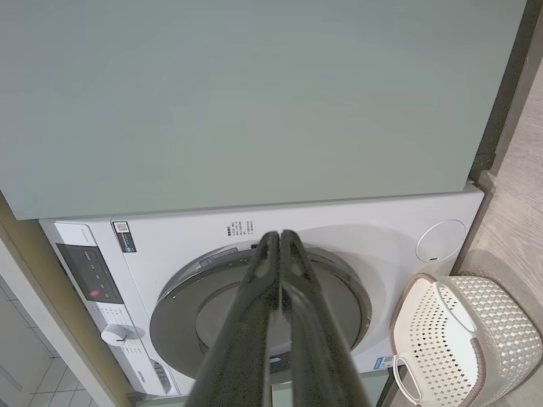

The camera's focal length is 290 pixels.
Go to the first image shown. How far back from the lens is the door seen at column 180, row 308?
22.1 inches.

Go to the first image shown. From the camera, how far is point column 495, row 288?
20.2 inches.

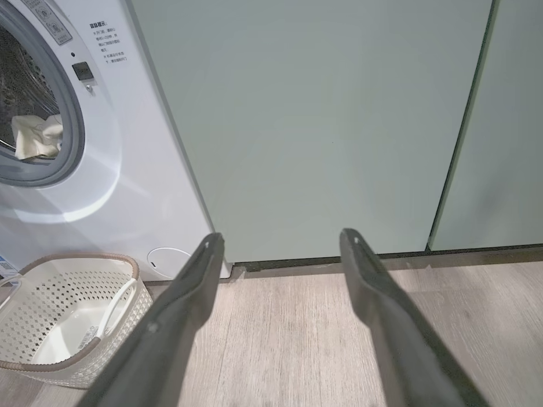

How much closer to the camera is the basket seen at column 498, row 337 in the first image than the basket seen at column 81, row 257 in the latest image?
6.9 inches.

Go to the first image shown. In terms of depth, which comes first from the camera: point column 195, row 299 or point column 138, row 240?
Point column 138, row 240.

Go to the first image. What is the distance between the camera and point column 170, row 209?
18.2 inches.

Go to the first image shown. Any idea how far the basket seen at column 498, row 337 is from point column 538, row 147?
13.0 inches.

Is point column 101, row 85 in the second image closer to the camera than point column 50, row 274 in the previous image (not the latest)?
Yes.

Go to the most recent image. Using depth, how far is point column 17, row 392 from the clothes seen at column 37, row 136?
20.2 inches.

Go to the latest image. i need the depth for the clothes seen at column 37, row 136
22.3 inches.

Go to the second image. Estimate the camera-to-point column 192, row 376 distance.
20.5 inches.

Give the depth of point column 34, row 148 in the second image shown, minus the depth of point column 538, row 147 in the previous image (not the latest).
4.4 inches.

